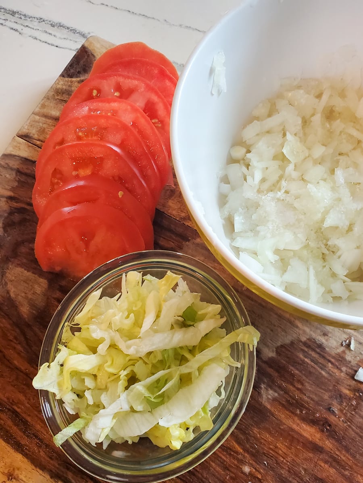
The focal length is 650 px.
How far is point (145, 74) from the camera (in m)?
0.42
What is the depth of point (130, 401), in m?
0.34
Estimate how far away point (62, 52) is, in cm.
51.3
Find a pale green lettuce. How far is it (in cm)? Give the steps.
Position in the image: (143, 362)
Edges: (63, 401), (249, 326)
Span in pixels = √((249 - 63)² + (401 - 326)²) = 201 px
True span ≈ 10.9 cm
Distance = focal length × true span / span in pixels = 650 × 10.9 / 201 = 35.2 cm
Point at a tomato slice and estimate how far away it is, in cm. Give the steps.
Position in the image: (108, 135)
Edges: (55, 127), (152, 159)
Span in pixels = √((152 - 55)² + (159 - 127)²) = 102 px
True span ≈ 6.2 cm
Distance = focal length × true span / span in pixels = 650 × 6.2 / 102 = 39.5 cm
